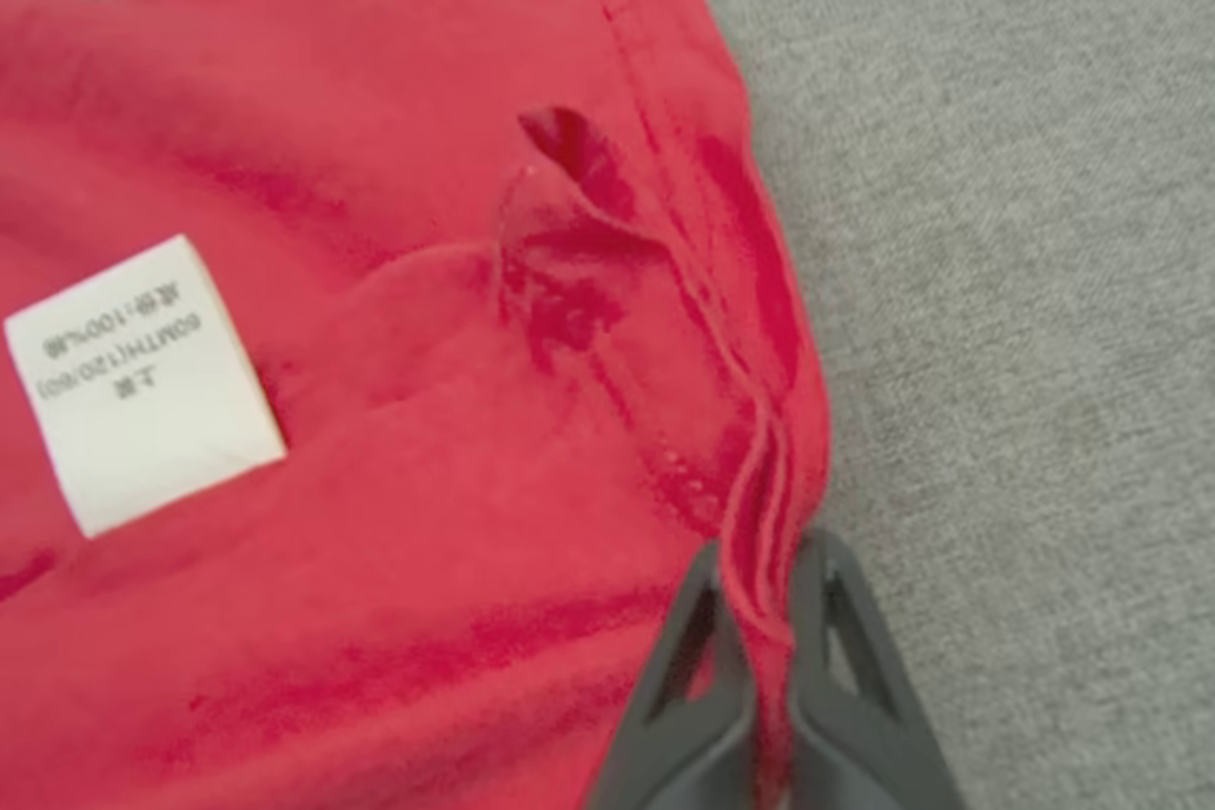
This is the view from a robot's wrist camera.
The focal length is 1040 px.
> Could you tell me whether the small white tag @ (129, 355) would fit into a gap 1.6 cm wide? Answer in JSON.
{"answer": false}
> What's the distance from my viewpoint to the small white tag @ (129, 355)? In cm, please. Answer in JSON.
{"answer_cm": 12.9}
